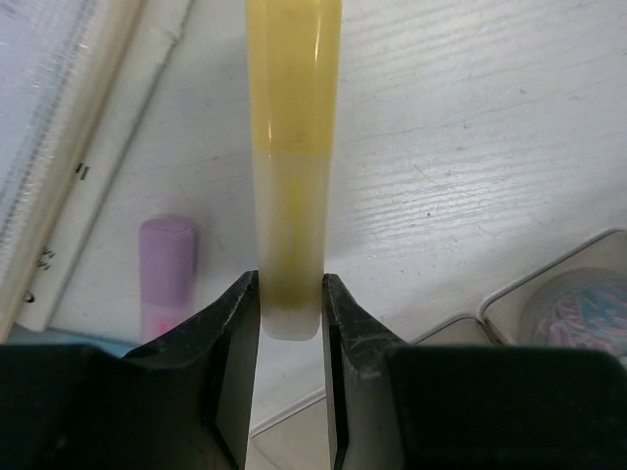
The yellow highlighter seen at (292, 148) is at a depth of 11 cm.
Of the pink highlighter seen at (168, 274) and pixel (284, 316), the more distant from the viewpoint is the pink highlighter seen at (168, 274).
The distance between the lens and pixel (350, 232) is 18 cm.
Taking depth into account, the yellow highlighter seen at (292, 148) and the pink highlighter seen at (168, 274) are 10 cm apart.
Relative to the camera, pixel (118, 325) sits at a depth of 21 cm.
From the lens, pixel (230, 434) is about 9 cm away.
The real-world distance between pixel (474, 321) and pixel (350, 232) is approximately 8 cm.
Pixel (525, 344) has a depth from the camera of 19 cm.
